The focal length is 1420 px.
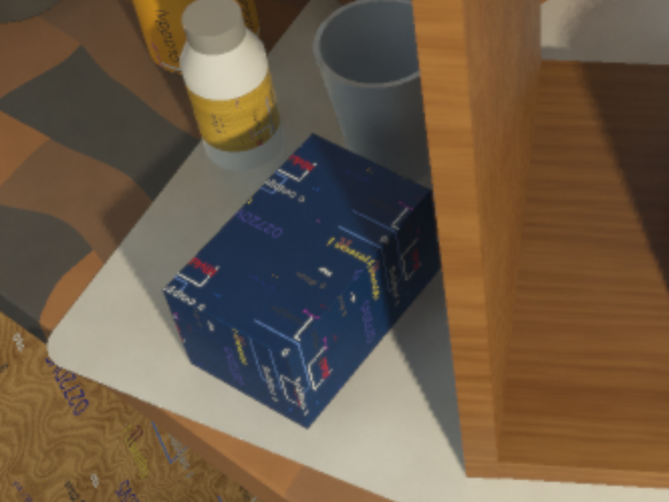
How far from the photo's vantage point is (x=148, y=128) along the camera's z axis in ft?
2.706

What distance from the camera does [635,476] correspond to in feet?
2.084

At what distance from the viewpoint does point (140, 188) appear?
79.7 cm

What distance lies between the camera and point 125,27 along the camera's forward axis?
0.879m

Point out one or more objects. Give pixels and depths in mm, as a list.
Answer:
- bottle (230, 85): 745 mm
- cup (373, 57): 765 mm
- box (307, 279): 663 mm

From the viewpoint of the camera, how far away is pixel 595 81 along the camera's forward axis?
0.784 meters

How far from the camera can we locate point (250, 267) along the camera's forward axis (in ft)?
2.202
